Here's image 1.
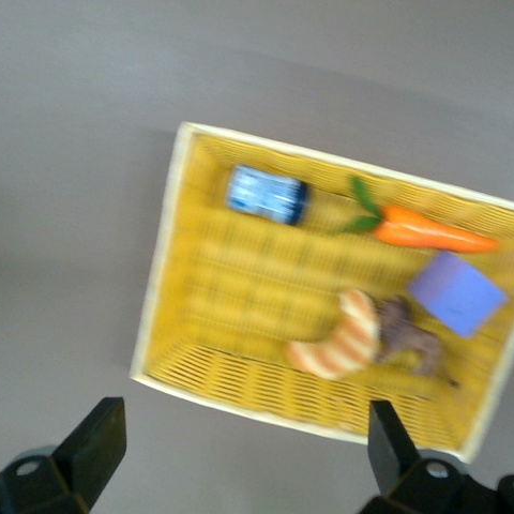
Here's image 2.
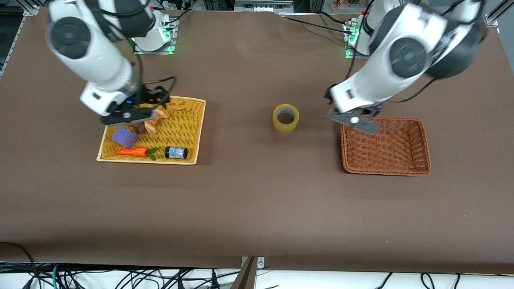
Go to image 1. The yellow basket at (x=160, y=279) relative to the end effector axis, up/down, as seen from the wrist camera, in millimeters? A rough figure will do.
up 12
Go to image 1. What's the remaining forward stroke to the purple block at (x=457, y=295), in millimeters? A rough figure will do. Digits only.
261
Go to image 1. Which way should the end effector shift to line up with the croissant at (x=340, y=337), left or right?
right
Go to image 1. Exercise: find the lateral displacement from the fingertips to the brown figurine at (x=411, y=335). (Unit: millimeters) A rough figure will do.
right 163
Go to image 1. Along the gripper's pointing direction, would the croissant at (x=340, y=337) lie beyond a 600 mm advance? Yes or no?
no
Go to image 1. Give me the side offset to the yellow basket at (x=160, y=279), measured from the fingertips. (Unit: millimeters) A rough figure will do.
left 104
